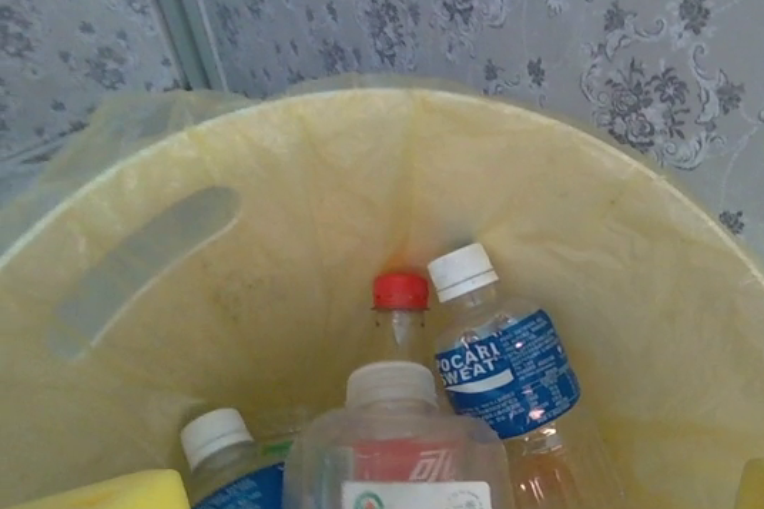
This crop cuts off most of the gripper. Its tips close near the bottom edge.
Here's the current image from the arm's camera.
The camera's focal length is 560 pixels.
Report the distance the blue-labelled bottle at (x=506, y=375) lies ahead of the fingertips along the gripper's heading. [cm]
Roughly 14 centimetres
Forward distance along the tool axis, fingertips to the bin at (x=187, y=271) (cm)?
Roughly 14 centimetres
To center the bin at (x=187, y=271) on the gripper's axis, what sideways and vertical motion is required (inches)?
Left: 4 inches; down: 1 inch
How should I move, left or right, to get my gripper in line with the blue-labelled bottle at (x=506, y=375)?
Right
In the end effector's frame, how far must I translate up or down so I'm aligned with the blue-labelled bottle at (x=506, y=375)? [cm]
Down: 7 centimetres
